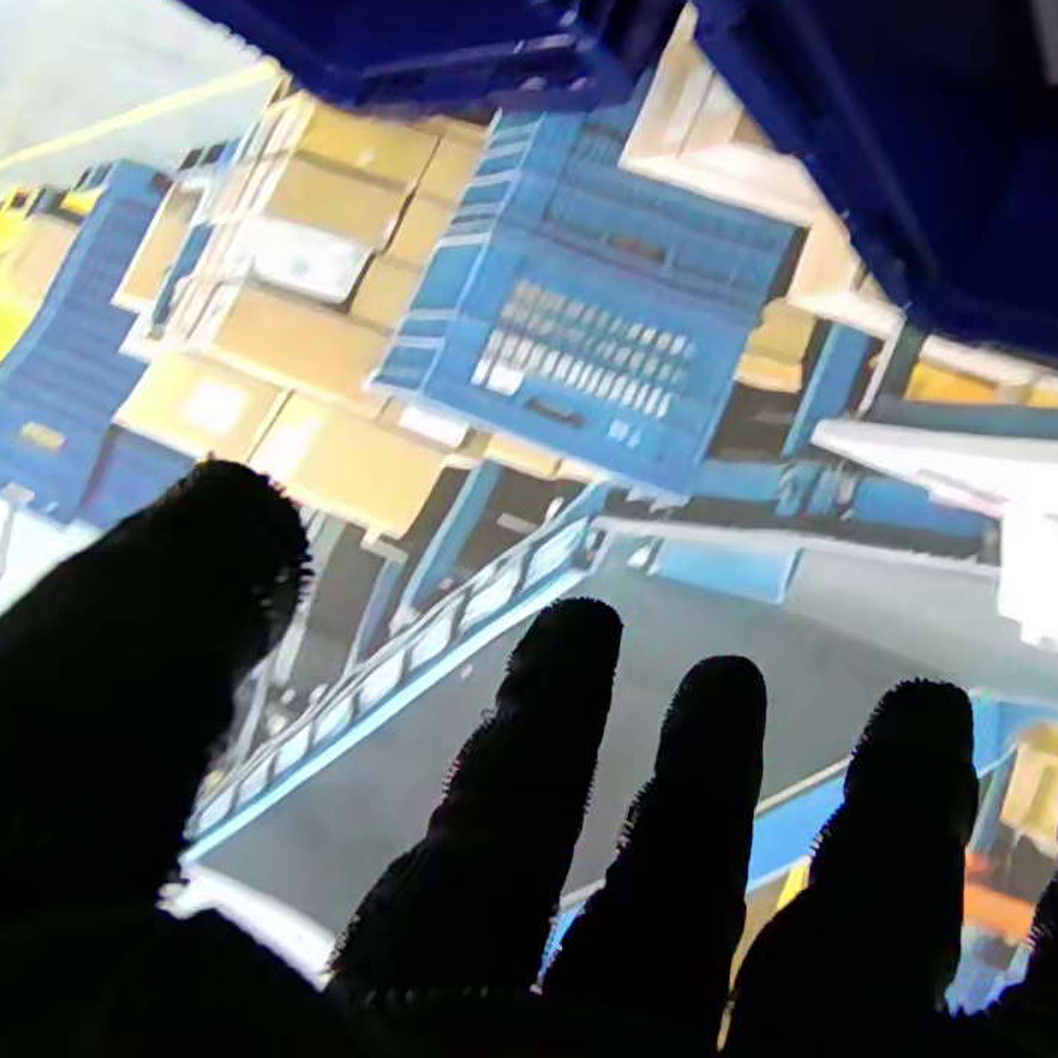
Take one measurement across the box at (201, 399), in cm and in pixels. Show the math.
True size ≈ 5.5 cm
Edges: (182, 450), (217, 362)
Apparent size = sqrt((217 - 182)^2 + (450 - 362)^2) = 95 px
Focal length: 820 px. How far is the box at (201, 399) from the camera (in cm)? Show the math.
Distance from the camera = focal length * true size / apparent size = 820 * 5.5 / 95 = 47.5 cm
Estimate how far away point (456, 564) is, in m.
0.436
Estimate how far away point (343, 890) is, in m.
0.433
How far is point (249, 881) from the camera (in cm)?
43.4
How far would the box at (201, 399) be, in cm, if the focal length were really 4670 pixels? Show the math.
Distance from the camera = focal length * true size / apparent size = 4670 * 5.5 / 95 = 270.4 cm
